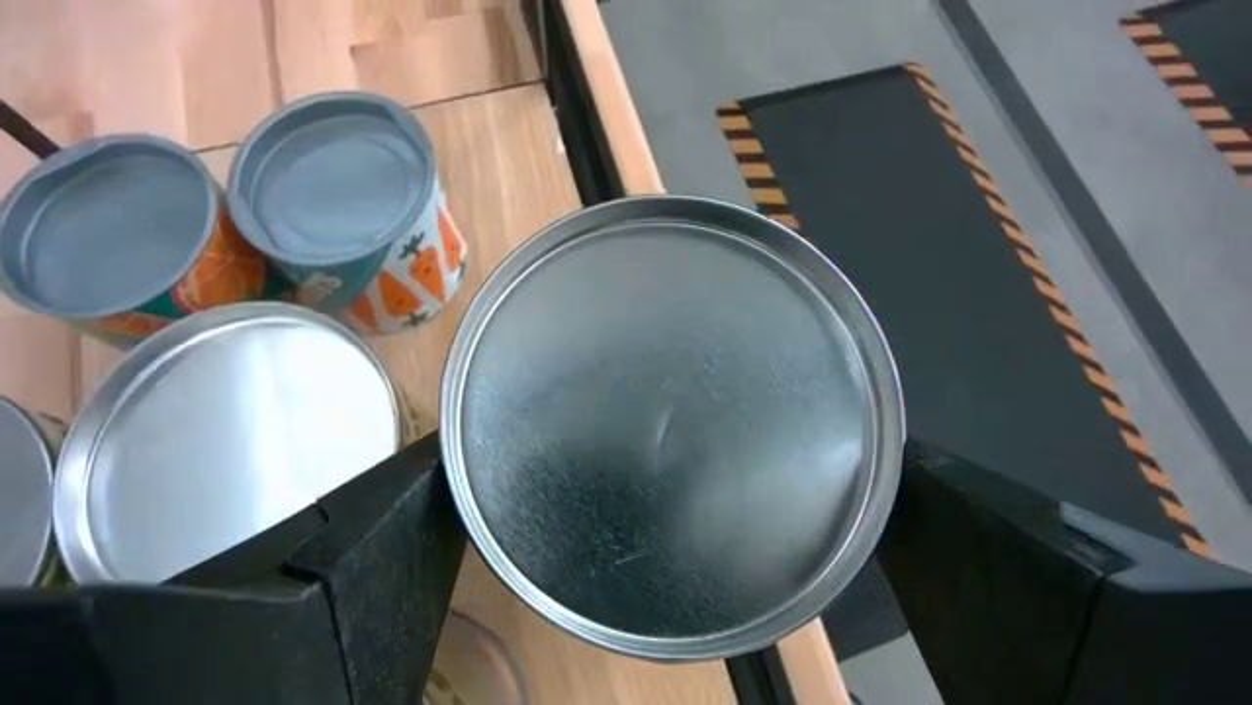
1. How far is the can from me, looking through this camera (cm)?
9.0
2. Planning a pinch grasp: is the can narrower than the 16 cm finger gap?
Yep
